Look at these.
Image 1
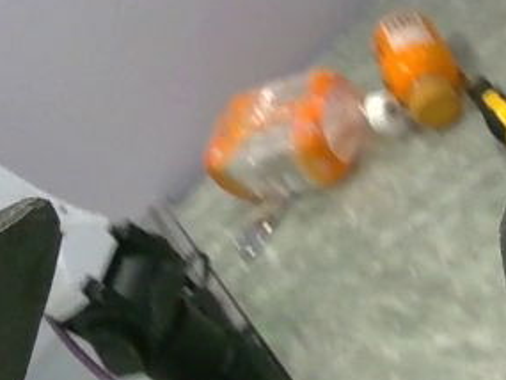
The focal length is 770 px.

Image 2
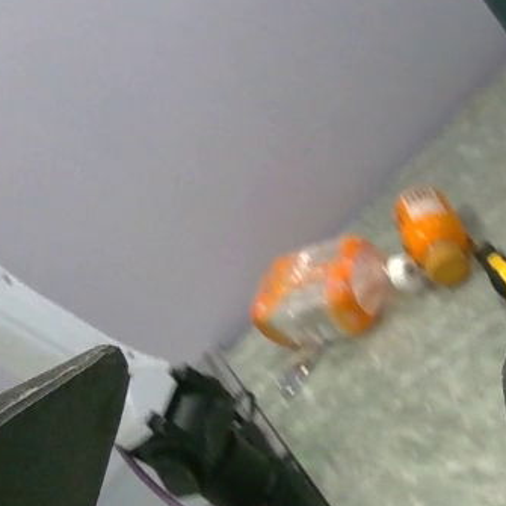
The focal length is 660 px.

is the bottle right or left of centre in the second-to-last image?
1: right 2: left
1
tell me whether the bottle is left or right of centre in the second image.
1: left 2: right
2
